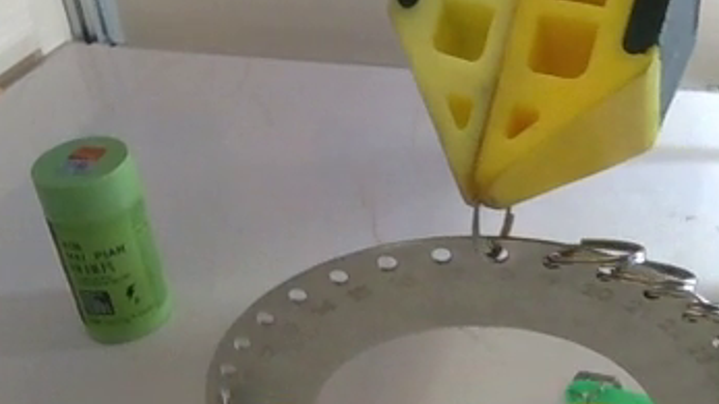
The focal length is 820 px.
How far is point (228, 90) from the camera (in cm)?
71.4
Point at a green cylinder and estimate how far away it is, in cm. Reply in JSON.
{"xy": [88, 179], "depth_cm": 40.3}
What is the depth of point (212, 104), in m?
0.69
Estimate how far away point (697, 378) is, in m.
0.16
